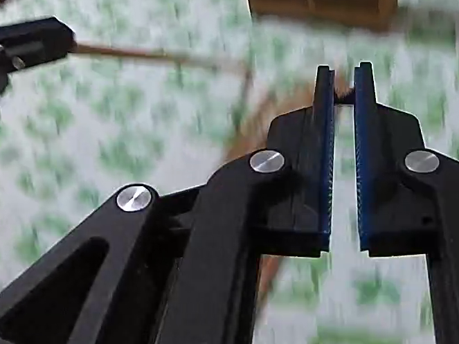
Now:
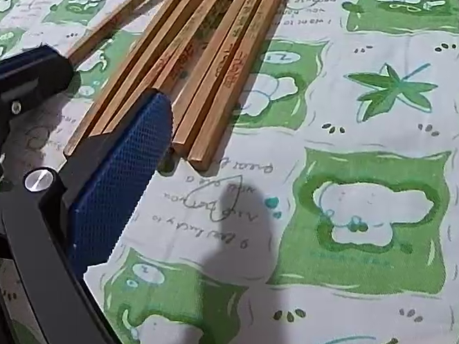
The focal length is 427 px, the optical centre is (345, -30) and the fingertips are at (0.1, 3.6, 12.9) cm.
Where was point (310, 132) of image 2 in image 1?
[323, 311]
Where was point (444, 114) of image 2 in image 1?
[408, 309]
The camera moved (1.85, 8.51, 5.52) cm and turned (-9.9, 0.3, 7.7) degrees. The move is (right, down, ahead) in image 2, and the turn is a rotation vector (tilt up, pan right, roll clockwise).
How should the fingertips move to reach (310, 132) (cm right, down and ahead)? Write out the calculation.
In image 1: (323, 311)
Lens distortion: too large to triangulate
Depth ≈ 13.0 cm
Right of the camera ≈ -1.1 cm
Down from the camera ≈ 5.2 cm
From the fingertips = (right, down, depth) − fingertips = (-1.1, 5.2, 13.0) − (0.1, 3.6, 12.9) = (-1.2, 1.6, 0.1) cm
Between the fingers? maybe
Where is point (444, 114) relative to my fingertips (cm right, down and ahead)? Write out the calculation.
In image 1: (408, 309)
Lens distortion: too large to triangulate
Depth ≈ 12.7 cm
Right of the camera ≈ 3.1 cm
Down from the camera ≈ 4.6 cm
From the fingertips = (right, down, depth) − fingertips = (3.1, 4.6, 12.7) − (0.1, 3.6, 12.9) = (3.0, 1.0, -0.2) cm
Between the fingers? maybe
